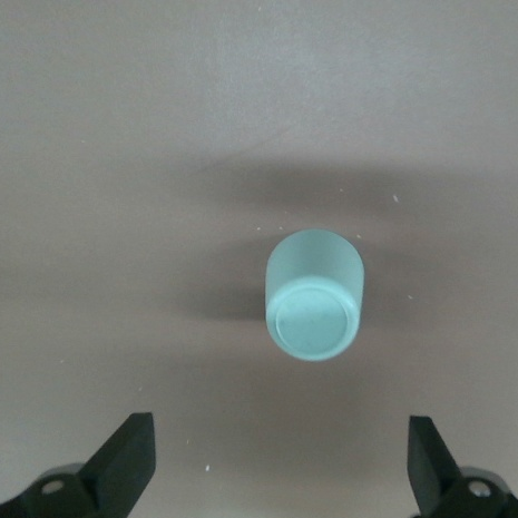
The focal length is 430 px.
> Is the light blue tapered plastic cup at column 315, row 267 still farther away than 8 centimeters along the line the tool tip is pointing? Return a boolean.
True
> Is the light blue tapered plastic cup at column 315, row 267 on the gripper's line, within 2.3 centimeters? Return a boolean.
False
